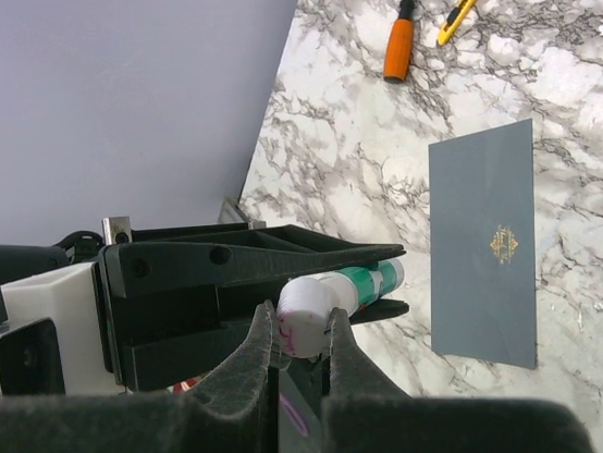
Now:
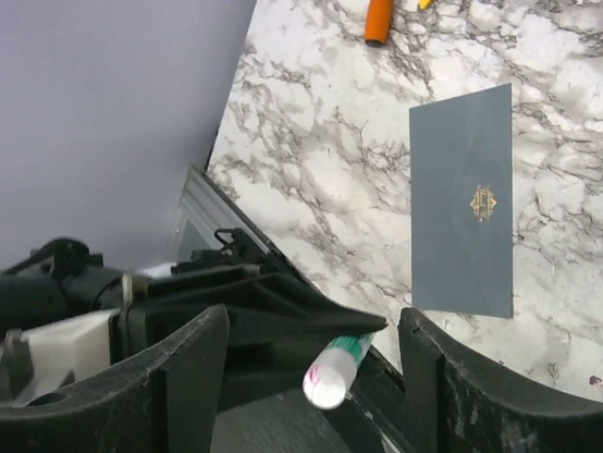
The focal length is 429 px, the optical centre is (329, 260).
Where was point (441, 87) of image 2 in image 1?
[460, 123]
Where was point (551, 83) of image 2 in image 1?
[574, 118]
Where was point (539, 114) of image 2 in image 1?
[562, 151]
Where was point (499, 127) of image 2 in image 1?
[519, 165]
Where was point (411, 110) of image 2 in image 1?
[431, 146]
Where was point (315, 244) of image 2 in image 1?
hidden
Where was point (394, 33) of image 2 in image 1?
[414, 69]
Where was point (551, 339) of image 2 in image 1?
[579, 395]
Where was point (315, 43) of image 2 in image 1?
[338, 80]
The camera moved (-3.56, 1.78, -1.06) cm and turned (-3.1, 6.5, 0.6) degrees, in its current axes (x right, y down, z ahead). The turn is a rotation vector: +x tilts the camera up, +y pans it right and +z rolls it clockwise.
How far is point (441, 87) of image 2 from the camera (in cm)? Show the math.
Match in image 1: (460, 123)
Lens distortion: small
Without the rotation = (460, 123) rotated by (3.1, -6.5, -0.6) degrees = (409, 100)
Shift in x = 409 - 441 = -32 px
Pixels from centre = 409 - 329 = 80 px
Depth = (focal length * move right - pixels from centre * move ahead) / shift = (429 * (-3.56) - 80 * (-1.06)) / (-32) = (-1527.24 - (-84.8)) / (-32) = -1442.44 / (-32) = 45.1 cm
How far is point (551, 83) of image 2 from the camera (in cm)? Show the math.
Match in image 1: (574, 118)
Lens distortion: small
Without the rotation = (574, 118) rotated by (3.1, -6.5, -0.6) degrees = (516, 98)
Shift in x = 516 - 551 = -35 px
Pixels from centre = 516 - 329 = 187 px
Depth = (focal length * move right - pixels from centre * move ahead) / shift = (429 * (-3.56) - 187 * (-1.06)) / (-35) = (-1527.24 - (-198.22)) / (-35) = -1329.02 / (-35) = 38.0 cm
